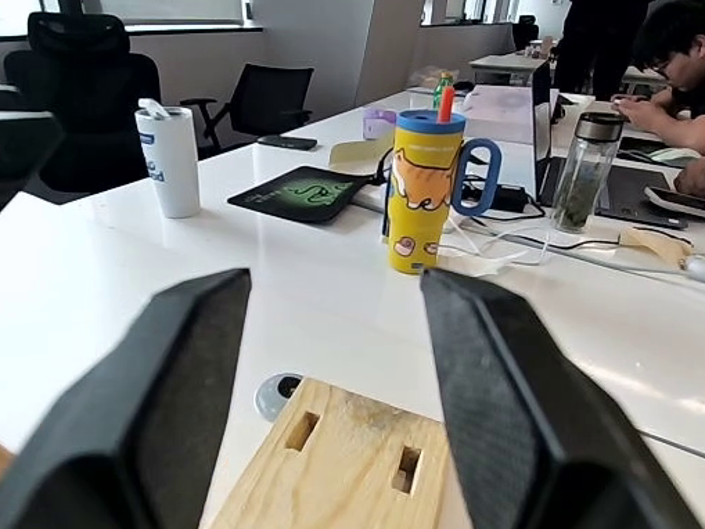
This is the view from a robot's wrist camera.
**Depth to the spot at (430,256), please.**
0.548 m

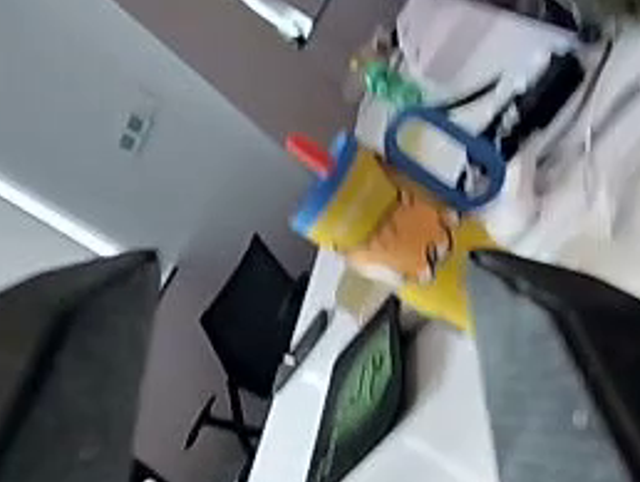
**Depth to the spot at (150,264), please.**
0.101 m

